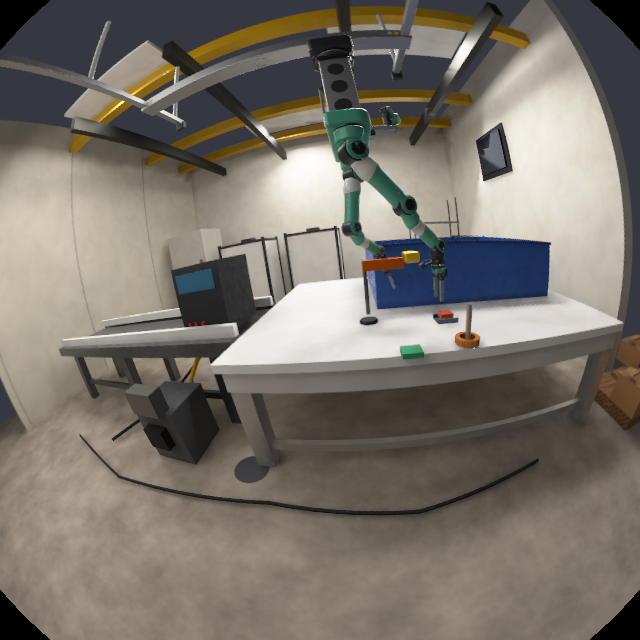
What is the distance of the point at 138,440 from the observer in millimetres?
1612

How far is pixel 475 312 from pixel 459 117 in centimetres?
481.2

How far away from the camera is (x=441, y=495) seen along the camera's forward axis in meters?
1.004

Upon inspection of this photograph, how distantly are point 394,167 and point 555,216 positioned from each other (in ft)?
12.660

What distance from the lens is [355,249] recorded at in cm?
556.0

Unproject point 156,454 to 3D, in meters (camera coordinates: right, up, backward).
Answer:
(-1.272, -1.046, -1.477)

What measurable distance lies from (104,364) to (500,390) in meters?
5.183

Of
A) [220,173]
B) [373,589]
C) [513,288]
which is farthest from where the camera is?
[220,173]

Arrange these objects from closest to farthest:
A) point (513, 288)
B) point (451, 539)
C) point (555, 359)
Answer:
1. point (451, 539)
2. point (555, 359)
3. point (513, 288)

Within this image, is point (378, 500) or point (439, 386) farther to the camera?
point (439, 386)

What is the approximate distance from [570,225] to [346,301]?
106.62 inches

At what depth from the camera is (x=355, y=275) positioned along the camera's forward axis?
18.875ft

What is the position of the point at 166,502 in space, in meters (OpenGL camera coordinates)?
(-0.953, -1.133, -1.068)

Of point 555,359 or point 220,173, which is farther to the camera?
point 220,173

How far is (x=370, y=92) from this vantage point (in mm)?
2922

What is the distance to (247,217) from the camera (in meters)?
5.625

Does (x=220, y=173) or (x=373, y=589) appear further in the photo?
(x=220, y=173)

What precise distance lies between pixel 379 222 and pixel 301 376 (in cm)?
503.0

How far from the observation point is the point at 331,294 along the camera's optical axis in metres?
2.302

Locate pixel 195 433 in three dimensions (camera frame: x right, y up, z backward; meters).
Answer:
(-0.865, -0.789, -1.484)

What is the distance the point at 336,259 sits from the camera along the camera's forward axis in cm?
454.7

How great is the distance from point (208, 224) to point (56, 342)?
15.344 ft

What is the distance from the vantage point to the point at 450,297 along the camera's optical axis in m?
1.566
